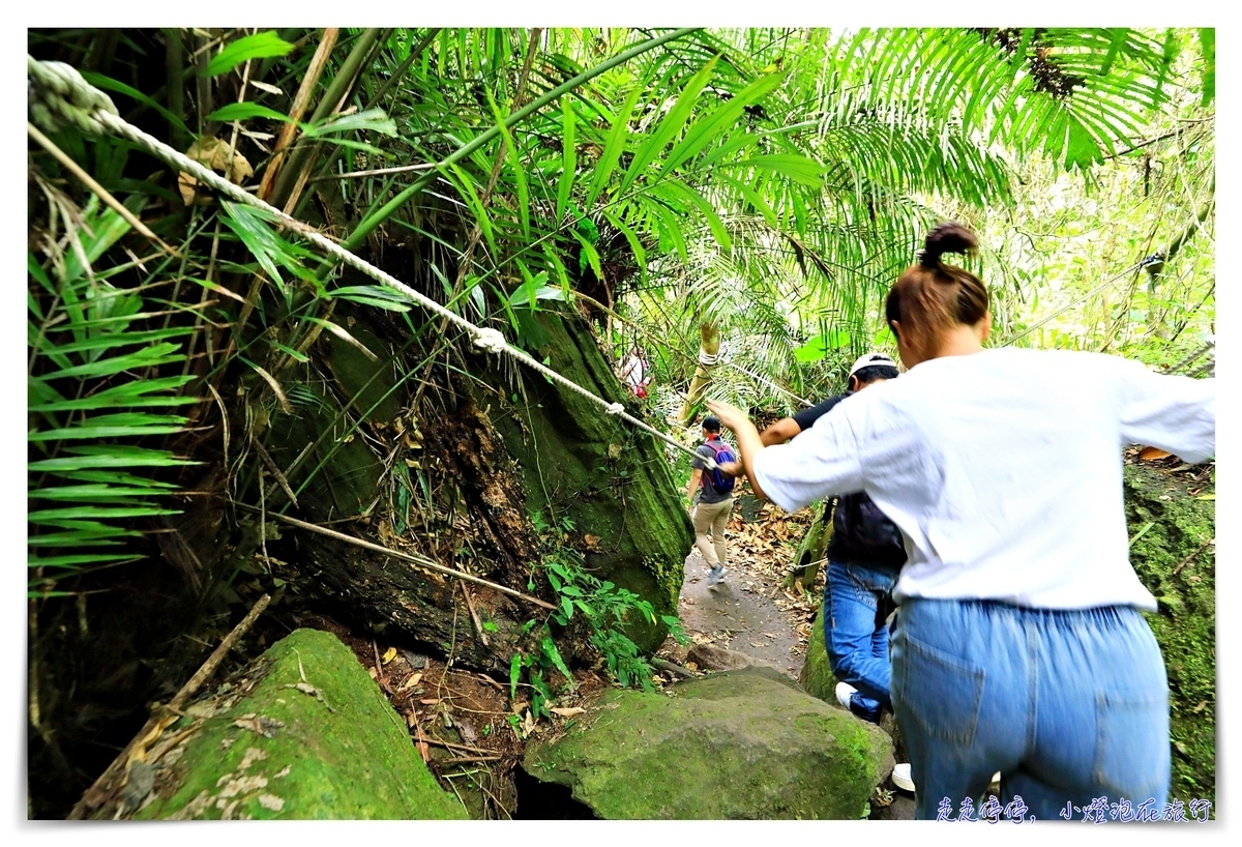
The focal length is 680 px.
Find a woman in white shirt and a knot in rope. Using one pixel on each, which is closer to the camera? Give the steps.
Woman in white shirt: at (1006, 547), depth ≈ 95.2 cm
Knot in rope: at (64, 98), depth ≈ 83.0 cm
Comparison: 83.0 < 95.2
Closer: knot in rope
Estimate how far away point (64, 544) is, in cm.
89.5
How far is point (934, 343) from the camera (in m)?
1.087
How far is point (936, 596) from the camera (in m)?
0.985
